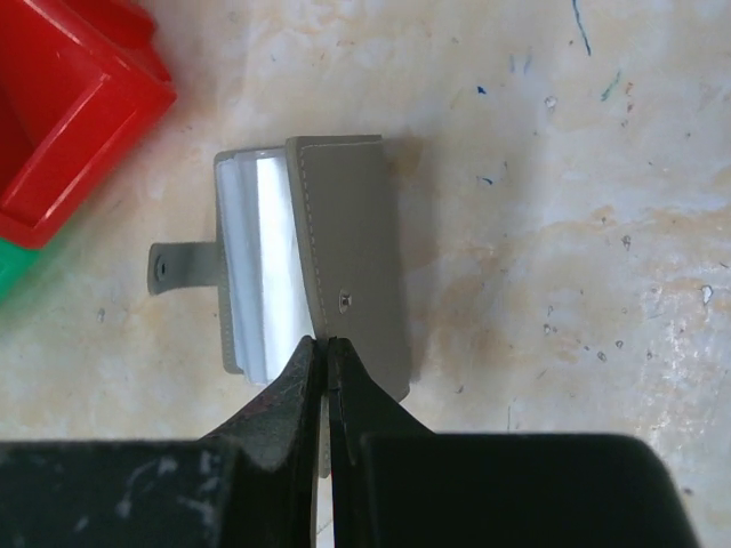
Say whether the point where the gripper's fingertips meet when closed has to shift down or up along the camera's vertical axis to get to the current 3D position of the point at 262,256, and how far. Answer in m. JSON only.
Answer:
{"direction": "up", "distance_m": 0.028}

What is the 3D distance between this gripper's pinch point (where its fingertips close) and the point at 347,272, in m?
0.028

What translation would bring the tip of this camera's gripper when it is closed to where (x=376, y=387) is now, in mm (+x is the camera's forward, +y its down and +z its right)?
(-48, 2, 13)

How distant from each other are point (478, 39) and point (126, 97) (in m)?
0.146

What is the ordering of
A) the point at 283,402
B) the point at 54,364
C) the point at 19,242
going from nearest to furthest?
the point at 283,402
the point at 19,242
the point at 54,364

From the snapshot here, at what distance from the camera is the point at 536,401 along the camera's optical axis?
0.637 feet

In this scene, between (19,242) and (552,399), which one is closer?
(552,399)

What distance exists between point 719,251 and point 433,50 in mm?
124

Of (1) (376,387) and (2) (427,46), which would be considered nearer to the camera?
(1) (376,387)

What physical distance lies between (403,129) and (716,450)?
0.162 m

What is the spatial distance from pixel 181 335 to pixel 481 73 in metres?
0.190

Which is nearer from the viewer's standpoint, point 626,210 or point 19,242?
point 626,210

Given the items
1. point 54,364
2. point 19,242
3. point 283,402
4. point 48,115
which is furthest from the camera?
point 54,364

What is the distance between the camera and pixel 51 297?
0.954ft

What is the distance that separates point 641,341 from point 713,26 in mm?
106

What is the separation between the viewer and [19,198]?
0.749 ft

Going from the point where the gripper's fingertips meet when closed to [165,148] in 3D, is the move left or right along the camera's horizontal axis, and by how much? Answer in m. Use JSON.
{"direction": "left", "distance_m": 0.092}

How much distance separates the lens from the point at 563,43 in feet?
0.585

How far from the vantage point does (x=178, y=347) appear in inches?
10.16

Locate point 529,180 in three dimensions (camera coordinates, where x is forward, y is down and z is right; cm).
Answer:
(18.7, -3.5, 6.1)

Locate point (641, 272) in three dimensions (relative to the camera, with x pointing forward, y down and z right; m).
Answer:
(0.177, -0.001, 0.097)

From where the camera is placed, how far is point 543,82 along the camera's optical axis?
0.597 feet

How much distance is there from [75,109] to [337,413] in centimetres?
19.5

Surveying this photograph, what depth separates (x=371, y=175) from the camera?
180 mm

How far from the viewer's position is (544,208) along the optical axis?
18.6 cm

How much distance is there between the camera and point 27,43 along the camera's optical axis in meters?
0.272

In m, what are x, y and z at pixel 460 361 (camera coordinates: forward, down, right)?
(0.203, 0.036, 0.039)
